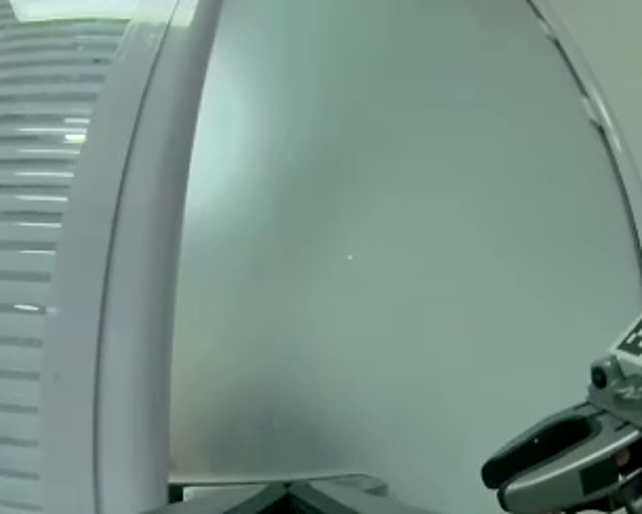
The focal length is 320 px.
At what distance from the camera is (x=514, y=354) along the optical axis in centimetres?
32.5

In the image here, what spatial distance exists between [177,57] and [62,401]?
263 millimetres

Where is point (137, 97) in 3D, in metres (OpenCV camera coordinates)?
(-0.127, -0.122, 0.206)

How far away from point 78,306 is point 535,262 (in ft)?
1.56

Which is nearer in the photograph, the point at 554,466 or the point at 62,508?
the point at 62,508

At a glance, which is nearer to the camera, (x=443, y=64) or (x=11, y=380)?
(x=11, y=380)

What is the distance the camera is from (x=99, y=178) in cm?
17.9

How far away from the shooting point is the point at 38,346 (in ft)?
0.46

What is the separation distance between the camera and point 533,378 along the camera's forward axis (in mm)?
328

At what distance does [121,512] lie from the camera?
0.12 m

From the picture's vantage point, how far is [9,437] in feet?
0.38

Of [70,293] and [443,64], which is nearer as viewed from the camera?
[70,293]

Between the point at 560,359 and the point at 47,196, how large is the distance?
1.818ft

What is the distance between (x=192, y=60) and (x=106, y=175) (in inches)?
5.16

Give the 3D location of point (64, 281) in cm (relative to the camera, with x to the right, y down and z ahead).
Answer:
(-15.2, 0.7, 15.4)

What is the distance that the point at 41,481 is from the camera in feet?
0.37

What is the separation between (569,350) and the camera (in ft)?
1.22

